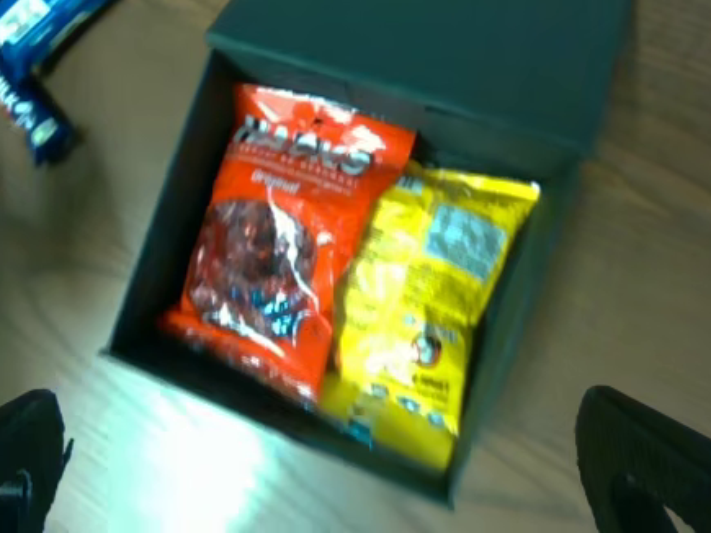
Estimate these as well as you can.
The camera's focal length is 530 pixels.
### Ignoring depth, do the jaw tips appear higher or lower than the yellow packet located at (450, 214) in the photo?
lower

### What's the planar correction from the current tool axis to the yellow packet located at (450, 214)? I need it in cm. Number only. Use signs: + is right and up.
7.5, -4.0

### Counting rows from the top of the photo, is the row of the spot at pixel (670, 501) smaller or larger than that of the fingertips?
larger

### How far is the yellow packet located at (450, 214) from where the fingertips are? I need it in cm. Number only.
21.7

